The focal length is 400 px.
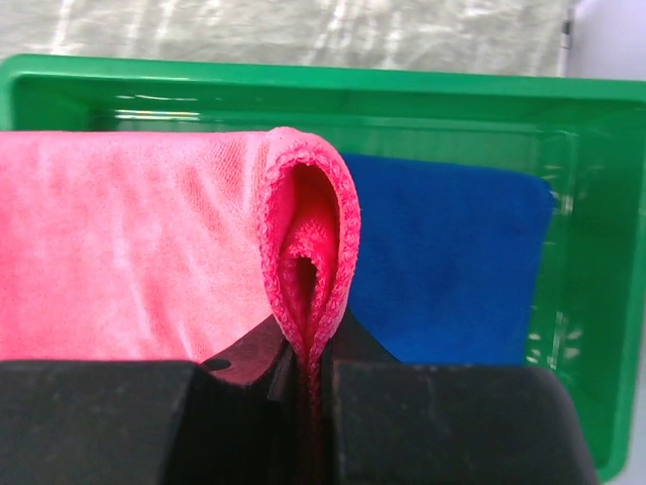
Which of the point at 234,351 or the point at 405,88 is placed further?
the point at 405,88

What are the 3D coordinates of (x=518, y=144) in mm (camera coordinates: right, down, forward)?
(133, -68, 279)

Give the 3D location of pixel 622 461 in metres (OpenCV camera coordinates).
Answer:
(0.182, 0.138, 0.246)

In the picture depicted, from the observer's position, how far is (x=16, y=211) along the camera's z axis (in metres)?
0.185

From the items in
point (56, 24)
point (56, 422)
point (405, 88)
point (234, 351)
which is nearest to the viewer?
point (56, 422)

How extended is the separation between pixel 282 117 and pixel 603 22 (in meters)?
0.233

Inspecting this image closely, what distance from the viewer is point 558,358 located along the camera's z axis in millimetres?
289

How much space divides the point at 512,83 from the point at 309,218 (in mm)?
178

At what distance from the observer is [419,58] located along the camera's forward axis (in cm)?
27.1

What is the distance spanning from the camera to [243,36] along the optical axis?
0.265 m

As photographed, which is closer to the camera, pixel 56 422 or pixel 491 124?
pixel 56 422

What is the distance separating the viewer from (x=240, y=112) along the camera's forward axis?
263 mm

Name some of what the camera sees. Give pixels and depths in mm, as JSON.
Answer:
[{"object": "folded blue towel", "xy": [444, 263], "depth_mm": 275}, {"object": "green tray", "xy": [596, 253], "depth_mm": 259}, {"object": "pink-red towel", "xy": [131, 243], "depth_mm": 188}]

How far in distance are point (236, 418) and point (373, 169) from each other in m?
0.232

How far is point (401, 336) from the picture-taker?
28.0 centimetres

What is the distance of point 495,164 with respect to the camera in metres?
0.279

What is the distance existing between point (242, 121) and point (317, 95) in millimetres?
67

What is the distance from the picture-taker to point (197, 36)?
263 mm
